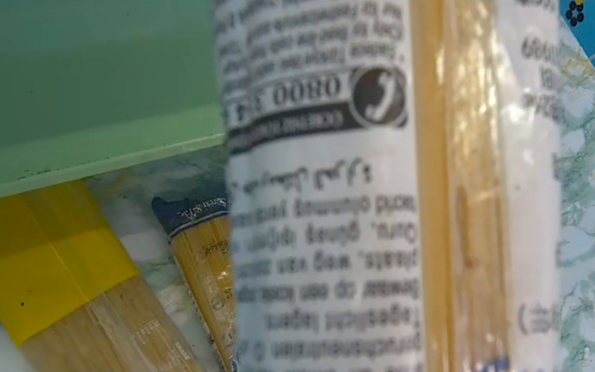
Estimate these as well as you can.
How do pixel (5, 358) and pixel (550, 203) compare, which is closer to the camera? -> pixel (550, 203)
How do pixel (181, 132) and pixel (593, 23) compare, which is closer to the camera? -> pixel (181, 132)
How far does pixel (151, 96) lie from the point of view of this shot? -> 331 millimeters
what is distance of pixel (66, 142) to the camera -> 309 millimeters
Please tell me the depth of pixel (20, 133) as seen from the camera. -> 308 millimeters
